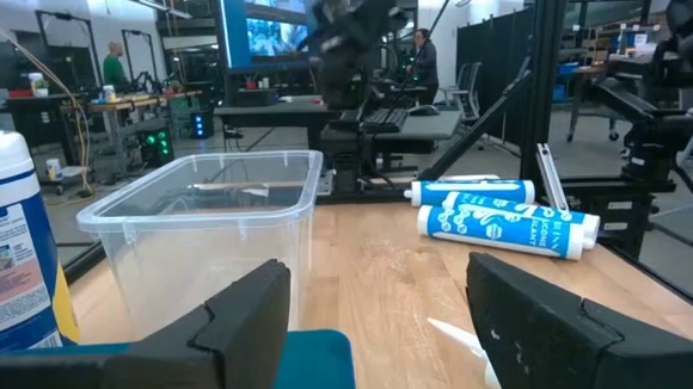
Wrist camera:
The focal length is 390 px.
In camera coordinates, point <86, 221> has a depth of 0.285m.
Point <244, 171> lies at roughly 0.522m from the camera.
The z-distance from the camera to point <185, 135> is 5.577m.
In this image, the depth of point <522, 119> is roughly 0.736m.
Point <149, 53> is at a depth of 5.001m.
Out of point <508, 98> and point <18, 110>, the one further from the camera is point <18, 110>.
